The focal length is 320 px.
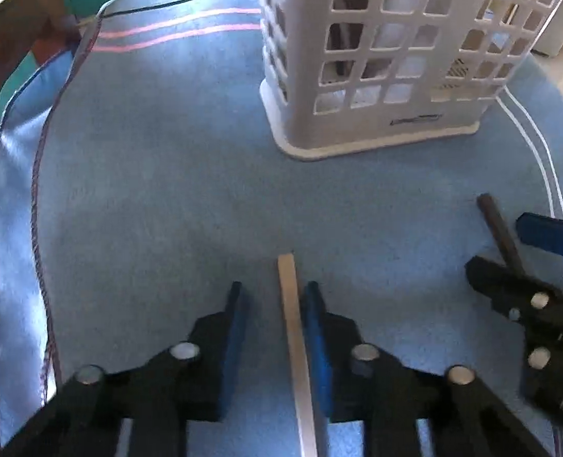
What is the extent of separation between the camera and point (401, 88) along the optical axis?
0.405 ft

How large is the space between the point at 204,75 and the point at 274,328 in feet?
0.47

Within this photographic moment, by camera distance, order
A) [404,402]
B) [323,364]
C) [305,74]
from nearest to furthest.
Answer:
1. [404,402]
2. [323,364]
3. [305,74]

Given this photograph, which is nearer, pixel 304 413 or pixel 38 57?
pixel 304 413

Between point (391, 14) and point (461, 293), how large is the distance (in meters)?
0.12

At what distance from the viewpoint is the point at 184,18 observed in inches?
6.58

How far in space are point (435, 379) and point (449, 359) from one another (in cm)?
5.6

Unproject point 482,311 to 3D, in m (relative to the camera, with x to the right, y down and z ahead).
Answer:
(0.094, 0.040, 0.123)

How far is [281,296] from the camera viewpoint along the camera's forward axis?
0.13 metres

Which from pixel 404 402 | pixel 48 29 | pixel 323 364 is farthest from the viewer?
pixel 48 29

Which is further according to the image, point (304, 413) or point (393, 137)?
point (393, 137)

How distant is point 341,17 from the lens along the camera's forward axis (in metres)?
0.08

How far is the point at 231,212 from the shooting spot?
0.459 ft

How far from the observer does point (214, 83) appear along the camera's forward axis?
0.17 metres

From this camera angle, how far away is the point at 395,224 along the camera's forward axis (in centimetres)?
14.1

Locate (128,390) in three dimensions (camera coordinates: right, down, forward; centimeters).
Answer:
(-4.0, 4.4, 6.9)

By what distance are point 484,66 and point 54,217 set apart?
213 millimetres

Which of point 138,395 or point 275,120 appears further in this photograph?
point 275,120

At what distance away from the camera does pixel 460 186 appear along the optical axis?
0.15 meters

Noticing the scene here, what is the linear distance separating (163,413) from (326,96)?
123mm

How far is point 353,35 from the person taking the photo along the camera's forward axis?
3.69 inches

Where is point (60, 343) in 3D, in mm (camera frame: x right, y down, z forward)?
(-89, 48, 99)

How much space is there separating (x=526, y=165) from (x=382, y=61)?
0.413 feet
